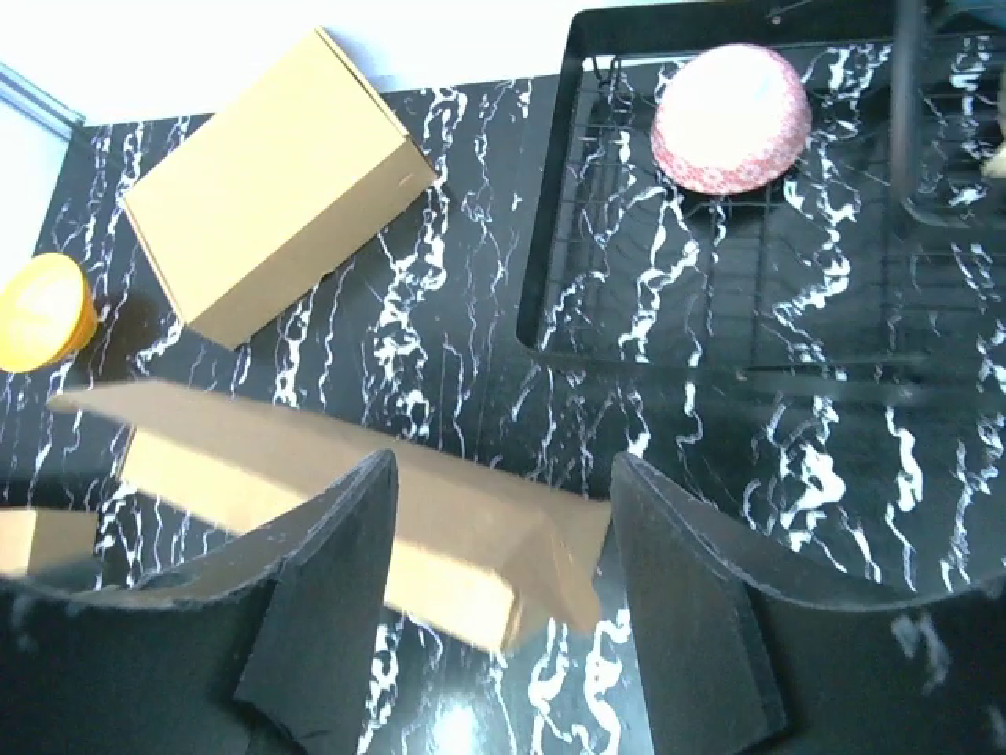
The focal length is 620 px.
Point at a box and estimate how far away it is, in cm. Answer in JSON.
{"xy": [294, 173], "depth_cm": 54.5}
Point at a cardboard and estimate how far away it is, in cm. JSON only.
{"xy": [40, 538], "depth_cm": 53.3}
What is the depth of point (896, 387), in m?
0.36
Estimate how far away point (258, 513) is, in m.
0.33
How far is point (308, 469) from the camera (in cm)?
29.6
